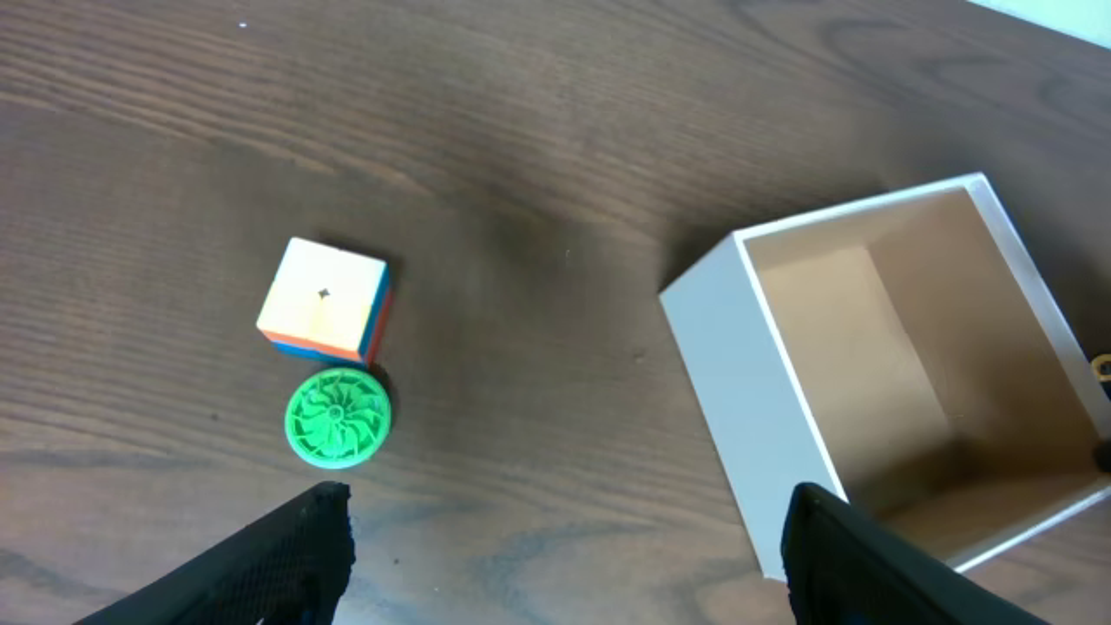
Q1. Measure the width of the green disc from the image. Answer in m. Use a full sentence.
A1. For the green disc, the width is 0.051 m.

Q2. How far does the green disc lie from the point of view of this shot (m)? Use a full sentence.
A2. From the lens, the green disc is about 0.288 m away.

